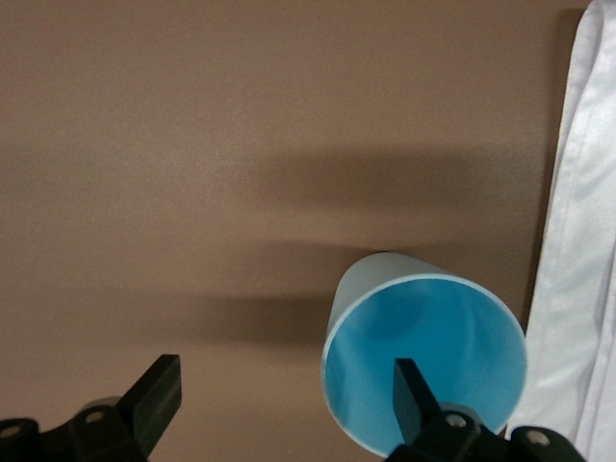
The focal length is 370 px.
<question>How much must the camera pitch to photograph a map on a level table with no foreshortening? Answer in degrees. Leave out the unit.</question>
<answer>8</answer>
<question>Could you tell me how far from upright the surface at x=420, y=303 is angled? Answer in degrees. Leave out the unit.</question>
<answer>83</answer>
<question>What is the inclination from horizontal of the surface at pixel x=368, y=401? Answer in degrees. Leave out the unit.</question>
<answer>88</answer>
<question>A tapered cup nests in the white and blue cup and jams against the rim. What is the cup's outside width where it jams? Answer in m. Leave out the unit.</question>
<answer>0.074</answer>
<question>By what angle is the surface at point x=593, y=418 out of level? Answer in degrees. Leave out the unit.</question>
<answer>2</answer>
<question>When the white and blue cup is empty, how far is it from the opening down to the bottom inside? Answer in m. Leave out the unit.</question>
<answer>0.081</answer>
